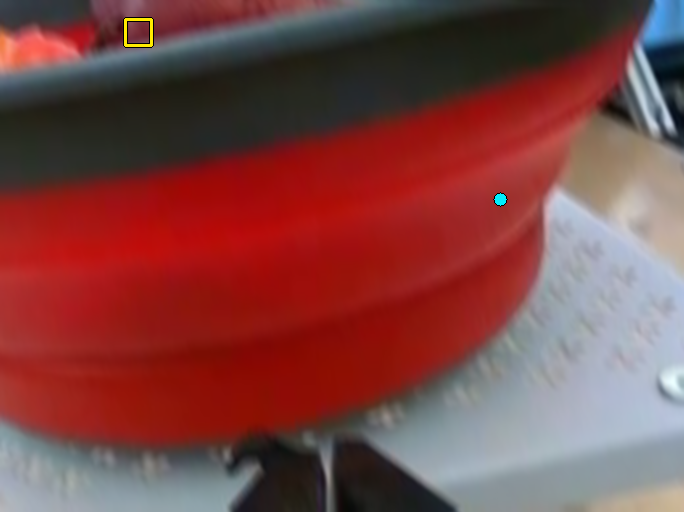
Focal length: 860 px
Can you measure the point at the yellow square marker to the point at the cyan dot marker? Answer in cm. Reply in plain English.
Roughly 7.6 centimeters.
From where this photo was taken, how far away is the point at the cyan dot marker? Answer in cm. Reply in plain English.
The point at the cyan dot marker sits about 14.3 centimeters away.
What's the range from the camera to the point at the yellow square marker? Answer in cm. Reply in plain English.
Estimated at 16.4 centimeters.
